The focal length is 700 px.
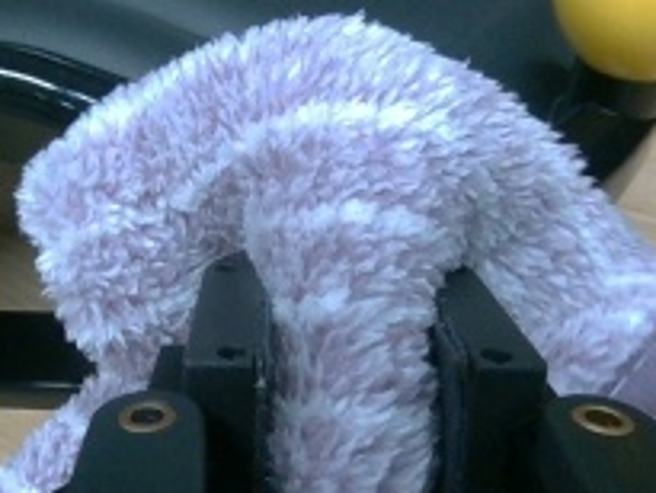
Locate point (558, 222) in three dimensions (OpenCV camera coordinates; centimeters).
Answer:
(3.4, -0.3, 10.8)

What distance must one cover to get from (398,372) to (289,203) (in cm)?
2.7

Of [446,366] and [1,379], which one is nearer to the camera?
[446,366]

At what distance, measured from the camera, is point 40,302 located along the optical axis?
23.0cm

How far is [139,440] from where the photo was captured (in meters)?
0.066

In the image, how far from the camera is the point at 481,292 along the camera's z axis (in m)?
0.094

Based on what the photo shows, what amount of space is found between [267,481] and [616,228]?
67mm

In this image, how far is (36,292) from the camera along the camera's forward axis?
23.3 cm

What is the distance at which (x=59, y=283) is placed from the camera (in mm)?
104

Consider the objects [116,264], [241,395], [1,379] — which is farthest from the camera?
[1,379]

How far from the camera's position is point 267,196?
97 mm

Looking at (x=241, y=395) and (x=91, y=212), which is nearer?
(x=241, y=395)

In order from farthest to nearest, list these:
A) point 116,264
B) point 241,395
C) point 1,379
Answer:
1. point 1,379
2. point 116,264
3. point 241,395

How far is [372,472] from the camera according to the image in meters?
0.082

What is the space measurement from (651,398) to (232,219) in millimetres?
66

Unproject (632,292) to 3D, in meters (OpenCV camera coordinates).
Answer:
(0.045, 0.007, 0.107)

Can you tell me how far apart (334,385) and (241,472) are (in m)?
0.016

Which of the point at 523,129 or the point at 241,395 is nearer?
the point at 241,395

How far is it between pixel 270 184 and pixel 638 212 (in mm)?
200

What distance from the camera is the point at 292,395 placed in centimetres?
8.6

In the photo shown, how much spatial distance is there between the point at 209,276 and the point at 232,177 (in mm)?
15

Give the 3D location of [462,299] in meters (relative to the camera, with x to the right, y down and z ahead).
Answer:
(0.017, 0.007, 0.093)

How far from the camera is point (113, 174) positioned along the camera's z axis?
0.103 metres
